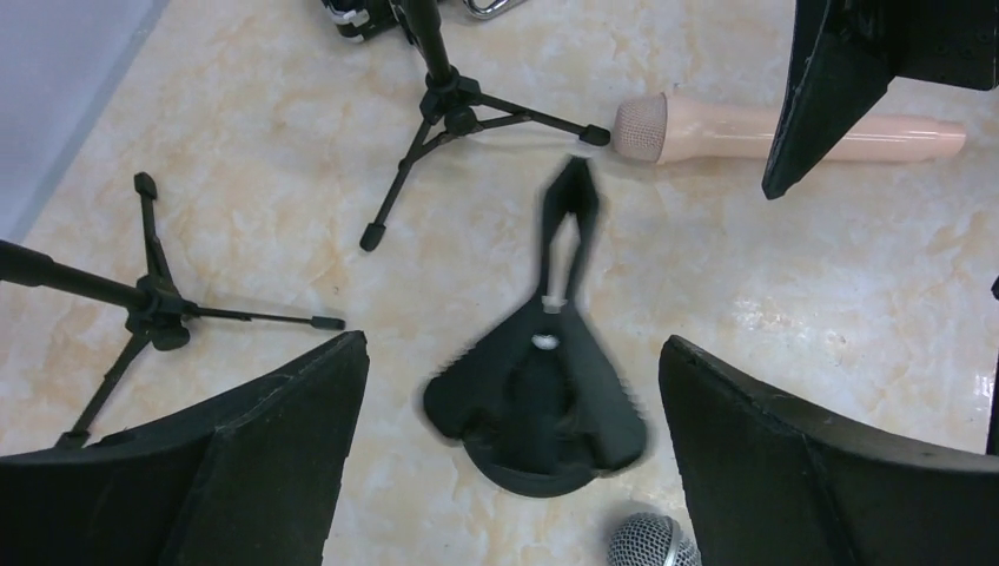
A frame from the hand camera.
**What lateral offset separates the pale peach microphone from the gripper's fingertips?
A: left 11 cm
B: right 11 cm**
B

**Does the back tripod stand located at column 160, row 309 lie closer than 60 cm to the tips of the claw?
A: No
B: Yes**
B

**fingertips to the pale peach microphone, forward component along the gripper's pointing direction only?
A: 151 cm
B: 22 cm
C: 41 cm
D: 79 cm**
B

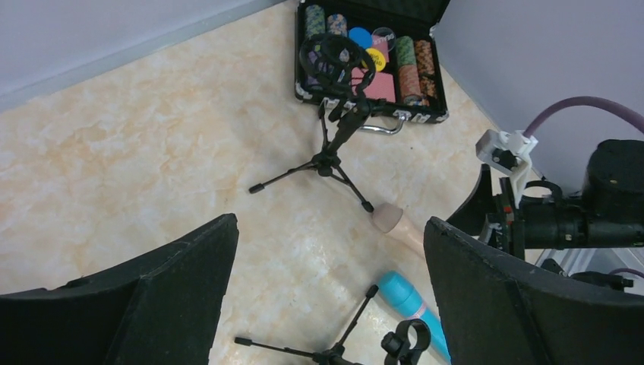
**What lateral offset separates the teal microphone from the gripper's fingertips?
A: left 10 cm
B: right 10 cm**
B

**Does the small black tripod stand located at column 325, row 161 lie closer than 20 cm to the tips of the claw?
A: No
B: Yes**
A

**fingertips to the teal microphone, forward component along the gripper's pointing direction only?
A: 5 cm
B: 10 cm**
B

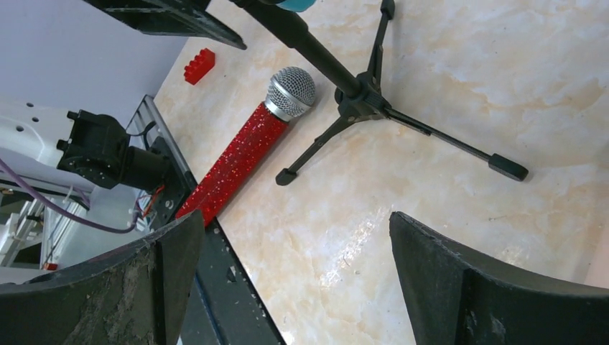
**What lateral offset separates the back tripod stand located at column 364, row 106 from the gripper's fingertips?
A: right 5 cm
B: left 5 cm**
A

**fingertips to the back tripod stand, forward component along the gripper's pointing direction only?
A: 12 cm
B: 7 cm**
A

